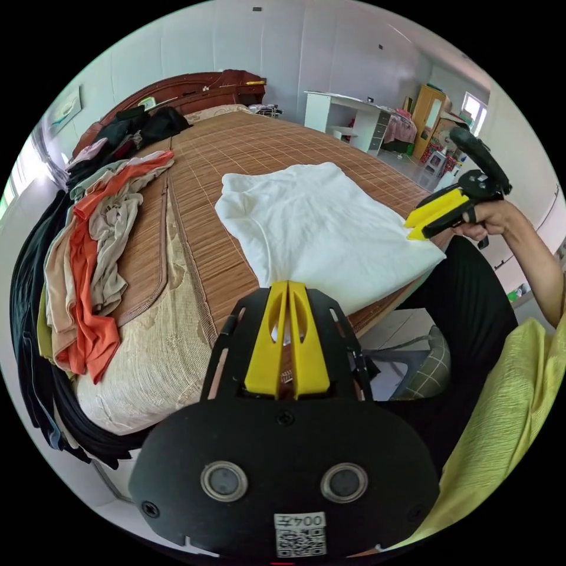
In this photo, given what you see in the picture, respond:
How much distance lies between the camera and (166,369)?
6.43 inches

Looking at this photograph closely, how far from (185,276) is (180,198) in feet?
0.970

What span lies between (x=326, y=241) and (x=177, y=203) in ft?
1.393

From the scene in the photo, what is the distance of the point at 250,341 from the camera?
0.078m

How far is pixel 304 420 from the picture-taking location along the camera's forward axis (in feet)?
0.147

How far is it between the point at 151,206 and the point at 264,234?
0.434 m

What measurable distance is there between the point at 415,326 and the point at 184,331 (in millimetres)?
1295

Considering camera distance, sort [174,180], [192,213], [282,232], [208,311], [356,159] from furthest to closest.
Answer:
[356,159]
[174,180]
[192,213]
[282,232]
[208,311]

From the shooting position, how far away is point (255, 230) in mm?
272

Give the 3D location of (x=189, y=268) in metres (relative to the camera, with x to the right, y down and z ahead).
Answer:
(-0.175, -0.037, 0.276)

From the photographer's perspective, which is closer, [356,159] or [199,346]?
[199,346]

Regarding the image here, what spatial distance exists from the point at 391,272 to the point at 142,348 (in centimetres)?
38.0

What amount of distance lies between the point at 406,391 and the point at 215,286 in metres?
0.455

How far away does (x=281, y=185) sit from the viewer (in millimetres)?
371

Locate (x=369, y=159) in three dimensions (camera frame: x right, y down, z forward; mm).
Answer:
(391, -596, 575)

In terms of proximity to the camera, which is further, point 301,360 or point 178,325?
point 178,325

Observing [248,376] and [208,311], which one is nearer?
[248,376]

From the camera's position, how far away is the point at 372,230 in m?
0.280

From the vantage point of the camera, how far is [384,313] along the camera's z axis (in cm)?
23.6

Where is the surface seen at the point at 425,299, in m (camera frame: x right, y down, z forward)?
(0.555, 0.042, 0.520)

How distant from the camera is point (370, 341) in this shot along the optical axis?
0.905 metres

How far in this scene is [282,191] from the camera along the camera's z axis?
0.358 m

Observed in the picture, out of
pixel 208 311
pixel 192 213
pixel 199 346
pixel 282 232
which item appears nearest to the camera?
pixel 199 346
